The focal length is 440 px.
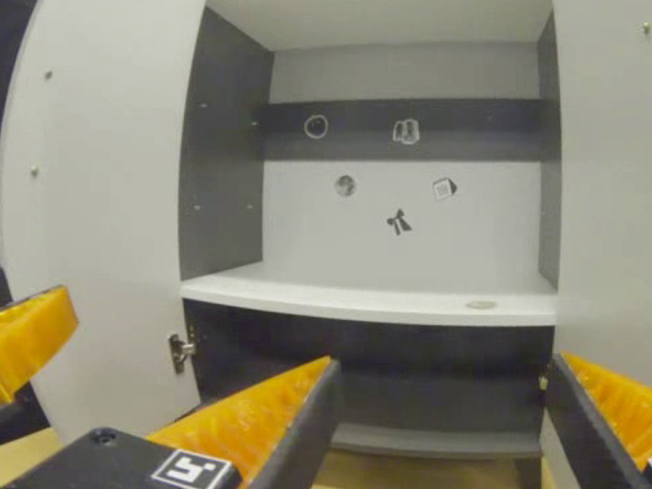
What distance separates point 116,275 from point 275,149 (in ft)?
1.407

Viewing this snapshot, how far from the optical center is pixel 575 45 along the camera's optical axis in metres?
0.301

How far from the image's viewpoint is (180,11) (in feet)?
1.497

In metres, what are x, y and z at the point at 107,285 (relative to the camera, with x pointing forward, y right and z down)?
(0.420, -0.241, 0.057)

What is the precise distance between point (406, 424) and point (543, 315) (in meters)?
0.259

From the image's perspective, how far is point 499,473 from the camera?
518 millimetres

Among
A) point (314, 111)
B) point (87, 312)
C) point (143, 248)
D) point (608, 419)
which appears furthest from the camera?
point (314, 111)

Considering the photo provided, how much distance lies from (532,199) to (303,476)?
2.076ft

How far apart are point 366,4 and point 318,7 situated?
2.85 inches

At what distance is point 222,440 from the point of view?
0.104 meters

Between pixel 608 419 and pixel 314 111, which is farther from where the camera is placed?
pixel 314 111

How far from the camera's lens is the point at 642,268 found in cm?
19.7

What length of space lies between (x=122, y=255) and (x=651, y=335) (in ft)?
1.581

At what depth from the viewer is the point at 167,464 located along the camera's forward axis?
0.082m

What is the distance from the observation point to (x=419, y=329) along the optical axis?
70.5 centimetres

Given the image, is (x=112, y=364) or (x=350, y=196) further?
(x=350, y=196)

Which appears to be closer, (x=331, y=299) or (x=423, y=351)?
(x=331, y=299)

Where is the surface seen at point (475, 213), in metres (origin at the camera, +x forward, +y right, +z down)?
(0.656, 0.240, -0.054)

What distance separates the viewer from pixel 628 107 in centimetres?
20.4

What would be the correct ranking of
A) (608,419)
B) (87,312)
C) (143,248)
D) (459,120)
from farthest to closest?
(459,120)
(143,248)
(87,312)
(608,419)

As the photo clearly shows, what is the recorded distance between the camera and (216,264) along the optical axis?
0.643 metres

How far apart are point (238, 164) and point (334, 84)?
0.234 metres

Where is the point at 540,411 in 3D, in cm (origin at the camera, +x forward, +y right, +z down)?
(50.1, 27.8, 27.7)
